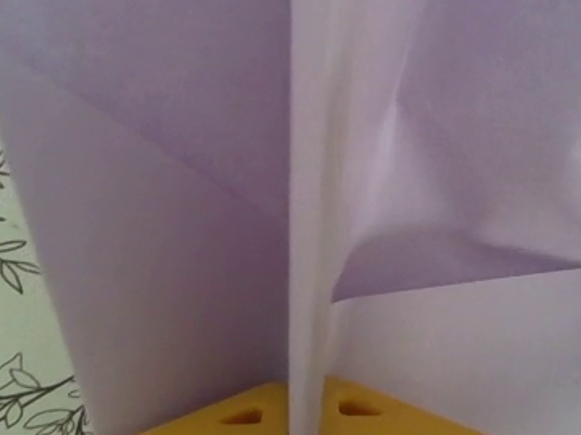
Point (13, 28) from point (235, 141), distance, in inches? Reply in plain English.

About 1.2 inches.

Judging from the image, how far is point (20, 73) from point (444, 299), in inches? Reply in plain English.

My estimate is 2.6 inches.

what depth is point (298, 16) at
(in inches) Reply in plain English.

That's 3.2 inches.

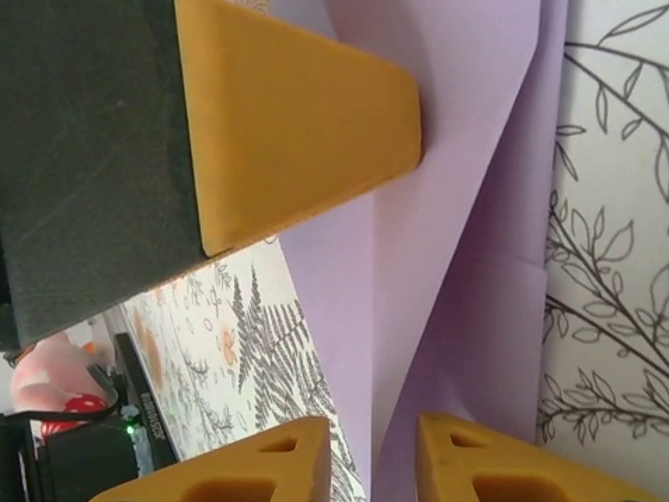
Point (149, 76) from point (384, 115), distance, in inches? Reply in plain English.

About 1.4 inches.

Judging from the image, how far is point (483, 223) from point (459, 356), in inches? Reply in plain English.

My estimate is 1.0 inches.

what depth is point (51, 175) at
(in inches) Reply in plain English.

That's 3.1 inches.

